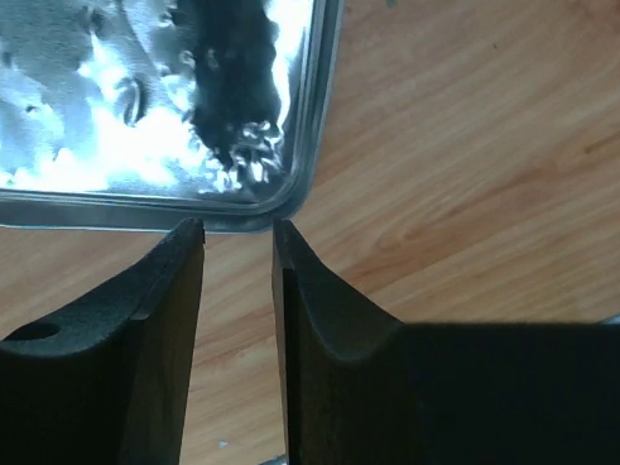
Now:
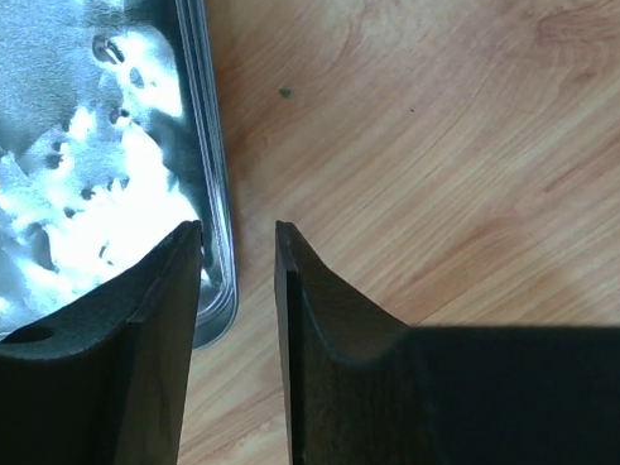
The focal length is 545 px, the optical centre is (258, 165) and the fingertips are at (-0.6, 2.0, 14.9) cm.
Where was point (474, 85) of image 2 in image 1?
[553, 35]
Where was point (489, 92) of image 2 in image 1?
[564, 46]
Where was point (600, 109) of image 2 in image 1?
out of view
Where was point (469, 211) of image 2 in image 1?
[516, 156]
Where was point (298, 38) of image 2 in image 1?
out of view
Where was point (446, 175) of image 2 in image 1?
[507, 115]
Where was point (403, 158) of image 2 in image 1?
[475, 90]
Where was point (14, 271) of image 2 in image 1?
[91, 123]
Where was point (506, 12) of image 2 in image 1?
out of view
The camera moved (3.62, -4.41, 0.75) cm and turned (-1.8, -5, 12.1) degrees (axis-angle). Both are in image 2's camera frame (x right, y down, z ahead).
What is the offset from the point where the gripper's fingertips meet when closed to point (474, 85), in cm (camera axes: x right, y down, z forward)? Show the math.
Match in image 1: (553, 35)
Lens distortion: small
Corrected for the turn = (553, 35) rotated by (1.8, 5, -12.1) degrees = (582, -58)
Disparity in y = -58 - 85 = -143 px
Pixels from centre = -58 - 165 = -223 px
Depth = (focal length × move down - pixels from centre × move ahead) / disparity = (545 × (-4.41) - (-223) × 0.75) / (-143) = (-2403.45 - (-167.25)) / (-143) = -2236.2 / (-143) = 15.6 cm
Right of the camera = (x - centre x) × depth / focal length = (474 - 258) × 15.6 / 545 = 6.2 cm
Down from the camera = (y - centre y) × depth / focal length = (85 - 165) × 15.6 / 545 = -2.3 cm
From the fingertips = (right, down, depth) - fingertips = (6.2, -2.3, 15.6) - (-0.6, 2.0, 14.9) = (6.8, -4.3, 0.7) cm
Between the fingers? no
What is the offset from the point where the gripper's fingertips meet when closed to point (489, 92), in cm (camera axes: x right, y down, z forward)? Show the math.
Match in image 1: (564, 46)
Lens distortion: small
Corrected for the turn = (564, 46) rotated by (1.8, 5, -12.1) degrees = (596, -50)
Disparity in y = -50 - 92 = -142 px
Pixels from centre = -50 - 165 = -215 px
Depth = (focal length × move down - pixels from centre × move ahead) / disparity = (545 × (-4.41) - (-215) × 0.75) / (-142) = (-2403.45 - (-161.25)) / (-142) = -2242.2 / (-142) = 15.8 cm
Right of the camera = (x - centre x) × depth / focal length = (489 - 258) × 15.8 / 545 = 6.7 cm
Down from the camera = (y - centre y) × depth / focal length = (92 - 165) × 15.8 / 545 = -2.1 cm
From the fingertips = (right, down, depth) - fingertips = (6.7, -2.1, 15.8) - (-0.6, 2.0, 14.9) = (7.3, -4.1, 0.9) cm
Between the fingers? no
